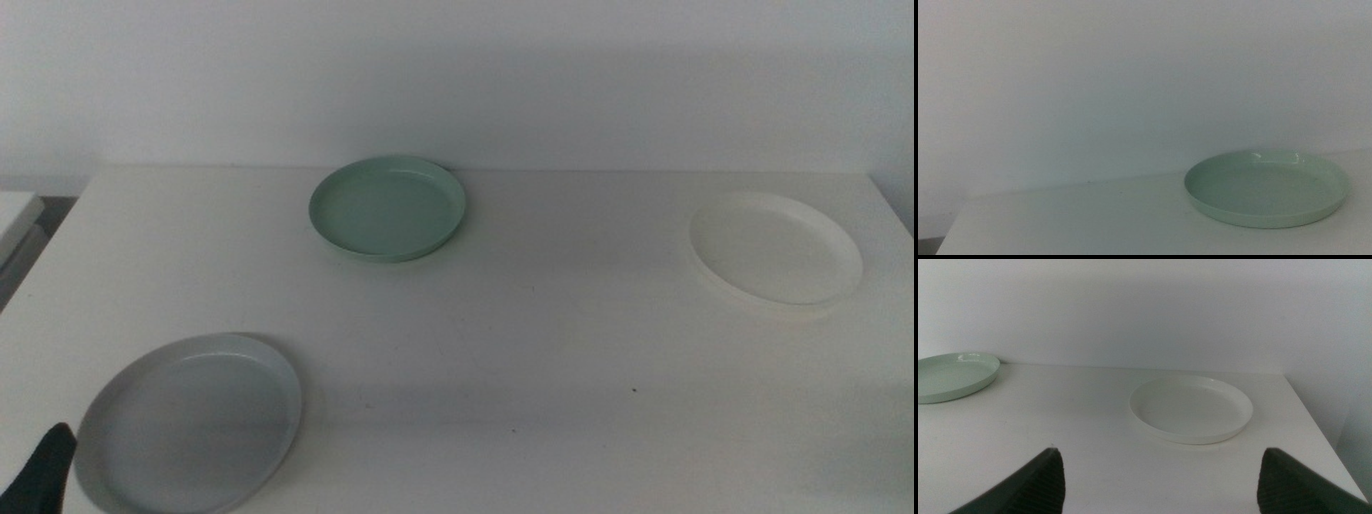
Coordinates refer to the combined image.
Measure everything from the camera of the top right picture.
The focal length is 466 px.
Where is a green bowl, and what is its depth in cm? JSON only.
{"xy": [1268, 187], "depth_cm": 59.7}
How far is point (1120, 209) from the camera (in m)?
0.585
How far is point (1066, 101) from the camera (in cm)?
61.6
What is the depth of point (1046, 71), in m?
0.599
